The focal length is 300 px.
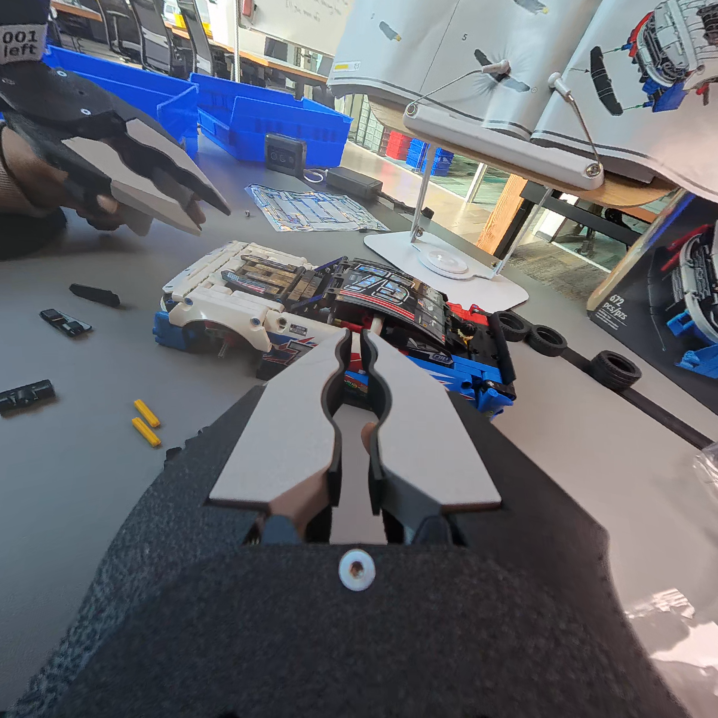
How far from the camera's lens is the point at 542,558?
55 millimetres

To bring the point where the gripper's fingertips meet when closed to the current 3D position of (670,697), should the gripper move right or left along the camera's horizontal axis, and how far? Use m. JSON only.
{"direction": "right", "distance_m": 0.042}

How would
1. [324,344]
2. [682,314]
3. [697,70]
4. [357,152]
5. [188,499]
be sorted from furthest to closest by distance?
[357,152], [682,314], [697,70], [324,344], [188,499]

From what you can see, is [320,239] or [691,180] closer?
[691,180]

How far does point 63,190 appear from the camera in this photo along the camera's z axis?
0.861 feet

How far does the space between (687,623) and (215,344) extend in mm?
327

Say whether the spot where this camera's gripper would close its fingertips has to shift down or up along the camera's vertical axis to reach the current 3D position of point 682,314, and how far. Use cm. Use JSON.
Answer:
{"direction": "up", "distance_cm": 3.6}

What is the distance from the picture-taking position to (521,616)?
4.5 cm

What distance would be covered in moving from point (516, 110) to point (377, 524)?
384 mm

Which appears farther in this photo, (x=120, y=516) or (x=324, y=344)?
(x=120, y=516)

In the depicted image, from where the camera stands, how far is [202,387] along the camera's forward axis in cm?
21.2

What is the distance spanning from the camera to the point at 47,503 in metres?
0.146

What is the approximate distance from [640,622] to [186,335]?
31.2cm

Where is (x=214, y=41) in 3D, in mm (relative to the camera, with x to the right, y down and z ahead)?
(-1366, -3000, 2848)

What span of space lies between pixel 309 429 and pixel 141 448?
0.150 meters

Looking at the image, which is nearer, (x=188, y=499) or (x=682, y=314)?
(x=188, y=499)

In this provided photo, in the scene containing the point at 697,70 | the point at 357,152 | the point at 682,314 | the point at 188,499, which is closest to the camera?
the point at 188,499

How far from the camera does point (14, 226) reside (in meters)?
0.285

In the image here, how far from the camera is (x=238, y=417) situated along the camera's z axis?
0.084 meters

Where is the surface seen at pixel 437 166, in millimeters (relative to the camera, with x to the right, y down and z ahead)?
(1174, -2889, 4515)

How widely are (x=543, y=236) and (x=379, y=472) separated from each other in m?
4.093

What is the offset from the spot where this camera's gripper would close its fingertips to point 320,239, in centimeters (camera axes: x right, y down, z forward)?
(-5.5, -15.5, 27.6)

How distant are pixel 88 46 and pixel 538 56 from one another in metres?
5.709

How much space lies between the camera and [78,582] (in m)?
0.129

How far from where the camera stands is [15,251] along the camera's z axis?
268mm

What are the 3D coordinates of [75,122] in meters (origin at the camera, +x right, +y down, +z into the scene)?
(-0.213, -0.178, 0.227)

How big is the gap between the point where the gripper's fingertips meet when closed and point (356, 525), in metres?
0.109
